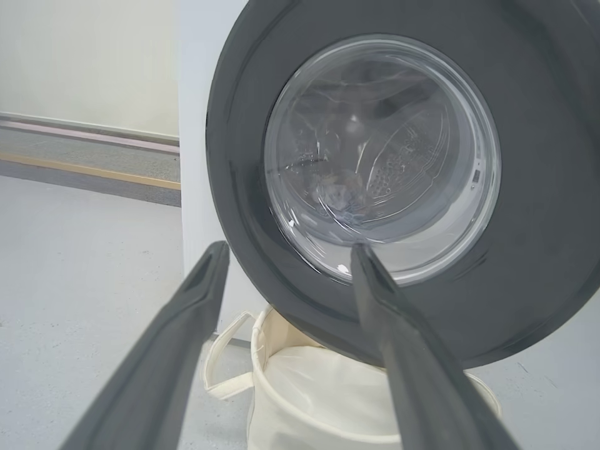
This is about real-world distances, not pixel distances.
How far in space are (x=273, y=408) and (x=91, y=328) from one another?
519 millimetres

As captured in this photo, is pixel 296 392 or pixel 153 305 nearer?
pixel 296 392

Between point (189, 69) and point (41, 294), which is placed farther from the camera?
point (41, 294)

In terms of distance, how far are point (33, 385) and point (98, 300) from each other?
0.226 m

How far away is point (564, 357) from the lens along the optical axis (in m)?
0.762

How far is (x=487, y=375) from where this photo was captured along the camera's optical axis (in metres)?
0.683

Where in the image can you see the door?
(558, 187)

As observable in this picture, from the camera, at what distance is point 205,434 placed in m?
0.513

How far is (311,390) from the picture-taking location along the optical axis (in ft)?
1.705

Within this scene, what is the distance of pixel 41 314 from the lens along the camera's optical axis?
67.6 centimetres

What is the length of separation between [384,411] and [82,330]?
63.2 centimetres

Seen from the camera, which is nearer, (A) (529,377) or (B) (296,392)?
(B) (296,392)

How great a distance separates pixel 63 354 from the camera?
0.603 meters

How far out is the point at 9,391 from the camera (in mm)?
521

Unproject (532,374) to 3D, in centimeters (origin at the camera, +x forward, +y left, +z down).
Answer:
(70.5, -54.9, 35.4)

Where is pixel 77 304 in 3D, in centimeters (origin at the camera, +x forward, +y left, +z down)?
(71.9, 52.5, 18.8)

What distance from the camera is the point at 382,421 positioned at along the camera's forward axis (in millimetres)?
465

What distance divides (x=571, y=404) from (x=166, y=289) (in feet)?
3.192
